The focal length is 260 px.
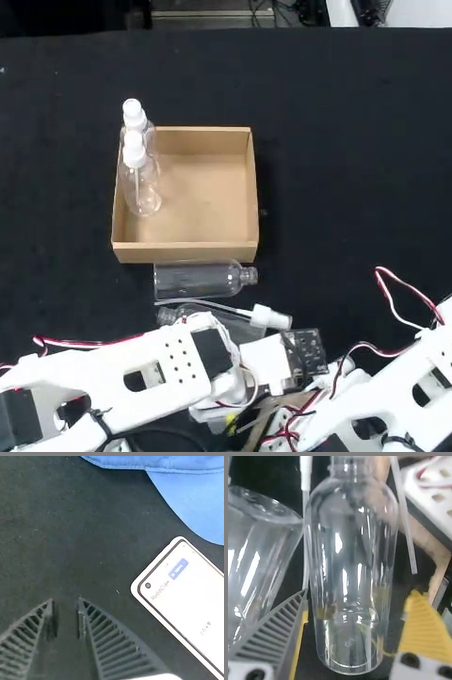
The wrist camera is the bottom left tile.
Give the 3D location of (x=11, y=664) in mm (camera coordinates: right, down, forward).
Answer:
(-34, 33, 85)

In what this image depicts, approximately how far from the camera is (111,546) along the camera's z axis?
22.0 cm

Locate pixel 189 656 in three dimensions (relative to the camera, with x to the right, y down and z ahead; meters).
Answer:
(0.059, 0.069, 0.211)

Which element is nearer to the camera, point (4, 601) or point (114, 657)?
point (114, 657)

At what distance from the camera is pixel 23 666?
0.086m

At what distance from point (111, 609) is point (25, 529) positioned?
9.4cm

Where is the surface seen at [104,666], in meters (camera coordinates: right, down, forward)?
(-0.003, 0.034, 0.090)

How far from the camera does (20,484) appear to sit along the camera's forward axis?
0.213m

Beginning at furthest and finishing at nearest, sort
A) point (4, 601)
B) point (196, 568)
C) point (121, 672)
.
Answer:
point (196, 568) → point (4, 601) → point (121, 672)

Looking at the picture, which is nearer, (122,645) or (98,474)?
(122,645)

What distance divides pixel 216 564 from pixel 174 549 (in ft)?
0.129

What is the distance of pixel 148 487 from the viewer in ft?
0.805

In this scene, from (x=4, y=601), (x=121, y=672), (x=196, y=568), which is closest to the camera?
(x=121, y=672)

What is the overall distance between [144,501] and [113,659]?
176 millimetres

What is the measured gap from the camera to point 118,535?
0.224 meters

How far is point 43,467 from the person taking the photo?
224 millimetres

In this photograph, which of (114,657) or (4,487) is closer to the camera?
(114,657)

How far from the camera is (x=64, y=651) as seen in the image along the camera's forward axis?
187 millimetres

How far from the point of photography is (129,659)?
94mm

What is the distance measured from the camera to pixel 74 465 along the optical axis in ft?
0.762

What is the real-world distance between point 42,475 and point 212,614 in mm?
184

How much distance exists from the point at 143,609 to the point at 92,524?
82mm

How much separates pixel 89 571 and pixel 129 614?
46 millimetres
